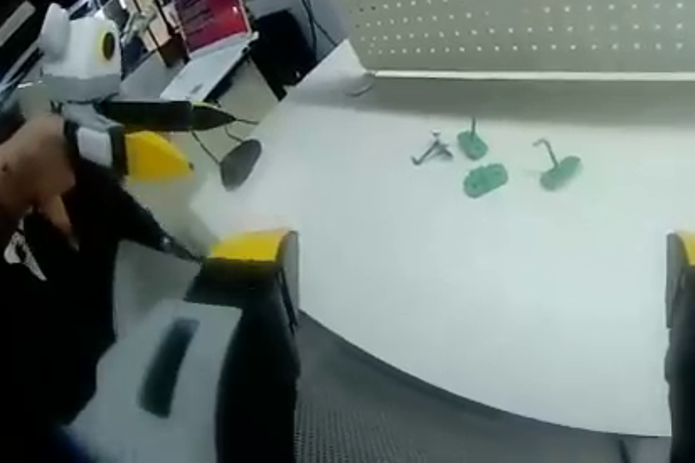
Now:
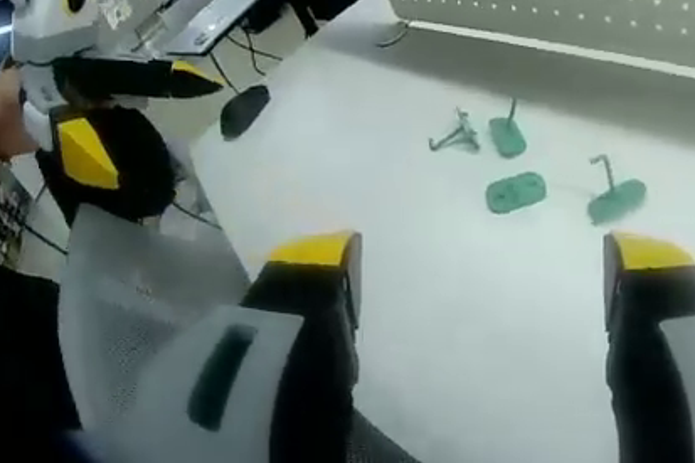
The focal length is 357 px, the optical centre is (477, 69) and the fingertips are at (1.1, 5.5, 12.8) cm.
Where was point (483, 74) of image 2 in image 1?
[446, 104]
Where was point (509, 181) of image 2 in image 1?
[480, 172]
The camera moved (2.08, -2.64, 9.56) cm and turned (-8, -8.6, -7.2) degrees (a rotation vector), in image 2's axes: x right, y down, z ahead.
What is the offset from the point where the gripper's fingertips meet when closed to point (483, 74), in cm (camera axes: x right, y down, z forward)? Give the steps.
Match in image 1: (446, 104)
Lens distortion: small
Without the rotation = (446, 104) rotated by (8, 8.6, 7.2) degrees = (499, 53)
Disparity in y = 53 − 74 = -21 px
Pixels from centre = 53 − 69 = -16 px
Depth = (focal length × move down − pixels from centre × move ahead) ÷ disparity = (357 × (-2.64) − (-16) × 9.56) ÷ (-21) = (-942.48 − (-152.96)) ÷ (-21) = -789.52 ÷ (-21) = 37.6 cm
Right of the camera = (x − centre x) × depth ÷ focal length = (483 − 477) × 37.6 ÷ 357 = 0.6 cm
Down from the camera = (y − centre y) × depth ÷ focal length = (74 − 69) × 37.6 ÷ 357 = 0.5 cm
From the fingertips = (right, down, depth) − fingertips = (0.6, 0.5, 37.6) − (1.1, 5.5, 12.8) = (-0.5, -5.0, 24.8) cm
Is that point where the fingertips would close? no
